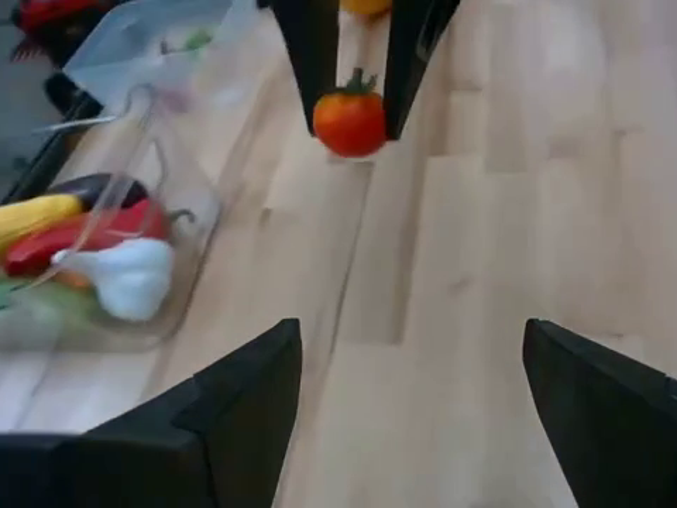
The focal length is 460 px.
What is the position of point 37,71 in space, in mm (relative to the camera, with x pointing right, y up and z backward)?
(-1932, 1176, -3085)

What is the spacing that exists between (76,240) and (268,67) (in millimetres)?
276

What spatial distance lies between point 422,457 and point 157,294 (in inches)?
8.26

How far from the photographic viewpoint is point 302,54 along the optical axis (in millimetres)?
190

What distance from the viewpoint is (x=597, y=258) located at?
0.866 ft

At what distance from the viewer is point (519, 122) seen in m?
0.345

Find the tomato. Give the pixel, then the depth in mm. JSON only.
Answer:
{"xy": [350, 119], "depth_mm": 182}

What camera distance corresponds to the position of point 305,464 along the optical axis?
255 millimetres

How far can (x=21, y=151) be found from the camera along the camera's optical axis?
2543 millimetres

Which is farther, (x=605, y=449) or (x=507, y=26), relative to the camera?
(x=507, y=26)

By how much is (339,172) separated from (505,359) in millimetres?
201

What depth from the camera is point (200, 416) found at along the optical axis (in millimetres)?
63

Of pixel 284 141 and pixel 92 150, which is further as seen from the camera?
pixel 92 150

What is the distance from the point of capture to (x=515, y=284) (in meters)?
0.273

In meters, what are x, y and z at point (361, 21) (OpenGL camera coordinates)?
(0.026, 0.251, -0.495)

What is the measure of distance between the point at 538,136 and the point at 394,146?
0.366ft

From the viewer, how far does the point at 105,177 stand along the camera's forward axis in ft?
1.329

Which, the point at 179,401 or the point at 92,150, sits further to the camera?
the point at 92,150
